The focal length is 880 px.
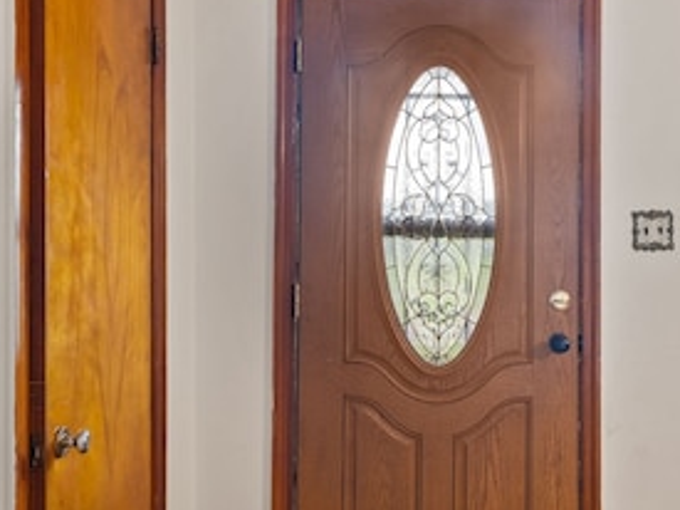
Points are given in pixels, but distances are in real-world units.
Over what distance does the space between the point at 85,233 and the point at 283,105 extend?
1.07 meters

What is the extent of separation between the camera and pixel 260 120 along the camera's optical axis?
9.93ft

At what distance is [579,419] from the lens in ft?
9.53

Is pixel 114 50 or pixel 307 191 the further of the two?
pixel 307 191

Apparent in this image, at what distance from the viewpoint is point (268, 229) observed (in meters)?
3.02

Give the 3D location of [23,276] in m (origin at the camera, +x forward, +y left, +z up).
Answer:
(1.83, 0.61, -0.04)

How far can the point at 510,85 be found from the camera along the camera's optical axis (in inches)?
116

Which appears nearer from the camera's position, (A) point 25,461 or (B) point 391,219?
(A) point 25,461

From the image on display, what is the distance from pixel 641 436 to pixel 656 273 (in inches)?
21.8

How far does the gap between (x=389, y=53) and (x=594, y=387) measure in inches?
51.9

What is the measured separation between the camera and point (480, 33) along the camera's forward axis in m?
2.95

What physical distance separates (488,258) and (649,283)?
0.55 metres

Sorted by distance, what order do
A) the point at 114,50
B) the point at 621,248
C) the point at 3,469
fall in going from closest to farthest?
1. the point at 3,469
2. the point at 114,50
3. the point at 621,248

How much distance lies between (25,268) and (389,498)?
1589 mm

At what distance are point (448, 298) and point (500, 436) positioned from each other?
0.50 m

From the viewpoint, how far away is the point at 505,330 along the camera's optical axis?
294cm

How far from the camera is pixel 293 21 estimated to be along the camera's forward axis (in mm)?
3004

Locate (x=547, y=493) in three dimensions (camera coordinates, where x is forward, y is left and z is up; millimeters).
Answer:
(2908, -703, -802)

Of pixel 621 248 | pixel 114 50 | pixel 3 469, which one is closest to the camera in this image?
pixel 3 469

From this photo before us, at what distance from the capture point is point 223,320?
3.04 meters

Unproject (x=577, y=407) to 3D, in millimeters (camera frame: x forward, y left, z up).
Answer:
(2908, -805, -513)

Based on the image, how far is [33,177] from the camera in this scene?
186 centimetres

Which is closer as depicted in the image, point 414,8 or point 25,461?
point 25,461
